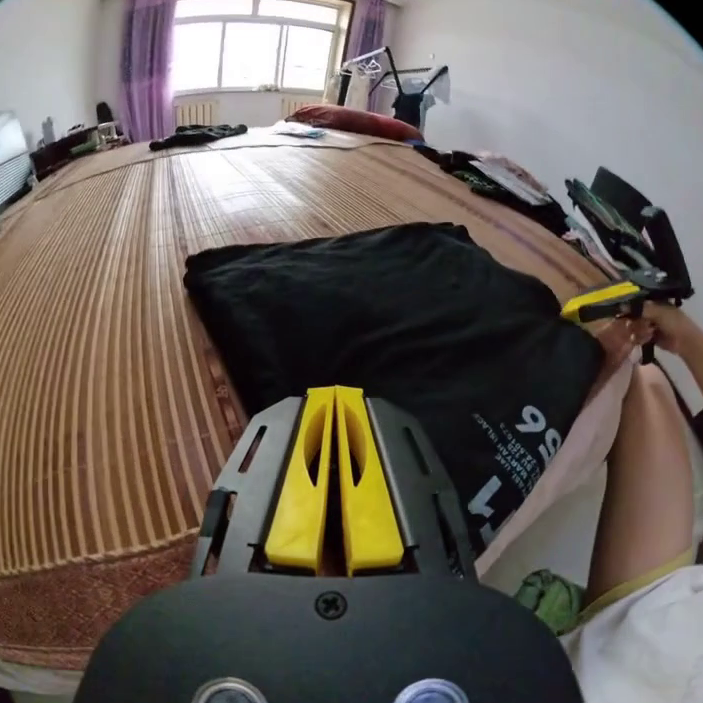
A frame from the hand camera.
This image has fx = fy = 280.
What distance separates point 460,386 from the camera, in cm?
Close to 41.1cm.
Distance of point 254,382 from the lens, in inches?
I'd say 13.5in.
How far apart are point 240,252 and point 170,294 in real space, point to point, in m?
Close to 0.156m.
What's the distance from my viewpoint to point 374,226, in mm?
I'd say 803mm.
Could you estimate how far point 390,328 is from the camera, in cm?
It's about 44.5cm away.
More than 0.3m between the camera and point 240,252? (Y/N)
Y.
